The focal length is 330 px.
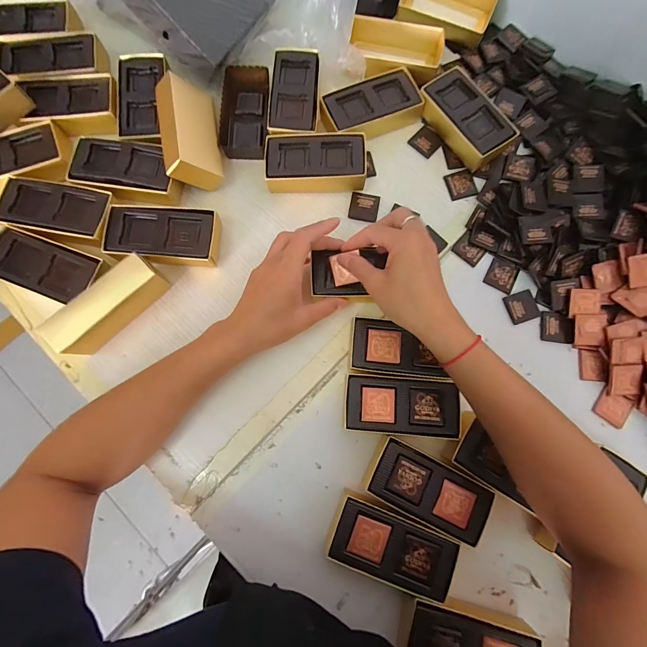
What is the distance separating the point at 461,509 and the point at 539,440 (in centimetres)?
11.2

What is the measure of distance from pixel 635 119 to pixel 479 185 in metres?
0.192

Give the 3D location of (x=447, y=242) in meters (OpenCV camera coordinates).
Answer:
(0.148, -0.097, 0.397)

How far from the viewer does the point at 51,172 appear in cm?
37.6

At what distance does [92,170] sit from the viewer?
0.374m

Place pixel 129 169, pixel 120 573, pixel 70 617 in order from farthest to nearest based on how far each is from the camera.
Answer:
pixel 120 573, pixel 129 169, pixel 70 617

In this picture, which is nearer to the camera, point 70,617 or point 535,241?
point 70,617

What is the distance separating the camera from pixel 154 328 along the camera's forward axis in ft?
1.218

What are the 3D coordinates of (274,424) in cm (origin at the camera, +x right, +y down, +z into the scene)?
(-5.2, 10.7, 35.3)

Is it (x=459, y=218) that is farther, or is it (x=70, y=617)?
(x=459, y=218)

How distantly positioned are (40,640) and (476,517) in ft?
1.083

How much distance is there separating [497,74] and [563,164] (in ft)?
0.492

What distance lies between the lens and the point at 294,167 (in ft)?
1.262

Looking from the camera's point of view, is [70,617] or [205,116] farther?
[205,116]

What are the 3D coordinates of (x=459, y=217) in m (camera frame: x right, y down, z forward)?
(0.164, -0.129, 0.405)

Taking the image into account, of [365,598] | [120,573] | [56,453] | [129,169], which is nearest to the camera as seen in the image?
[56,453]

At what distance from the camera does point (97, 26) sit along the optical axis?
457mm

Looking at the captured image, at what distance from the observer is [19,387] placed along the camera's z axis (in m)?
1.264

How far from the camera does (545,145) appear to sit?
41.2 centimetres

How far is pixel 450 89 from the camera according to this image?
401mm

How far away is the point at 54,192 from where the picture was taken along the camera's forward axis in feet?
1.186

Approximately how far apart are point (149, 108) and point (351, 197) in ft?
0.859

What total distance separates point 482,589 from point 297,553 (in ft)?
0.611
